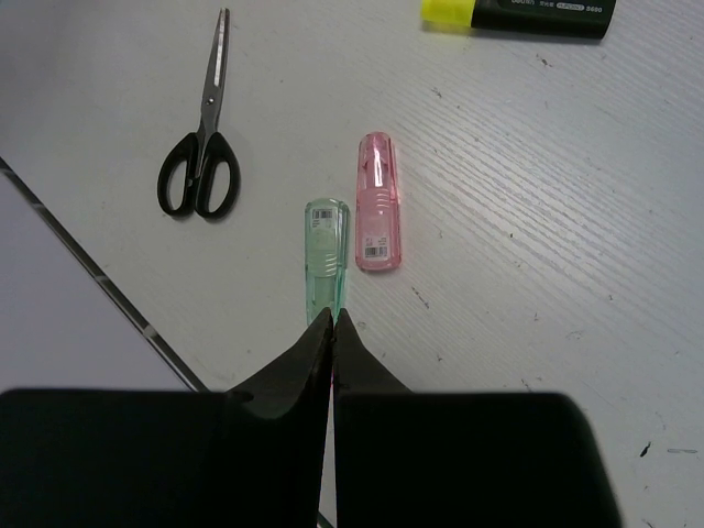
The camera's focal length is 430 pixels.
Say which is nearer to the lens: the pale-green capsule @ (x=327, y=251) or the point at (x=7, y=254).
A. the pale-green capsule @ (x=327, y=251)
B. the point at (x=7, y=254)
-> A
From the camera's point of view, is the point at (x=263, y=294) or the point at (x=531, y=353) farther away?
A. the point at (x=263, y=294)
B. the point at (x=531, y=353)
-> A
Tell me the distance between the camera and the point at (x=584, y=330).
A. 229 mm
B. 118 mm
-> A
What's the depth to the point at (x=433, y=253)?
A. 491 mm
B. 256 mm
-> B
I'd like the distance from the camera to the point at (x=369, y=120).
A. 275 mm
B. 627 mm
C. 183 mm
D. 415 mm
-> A
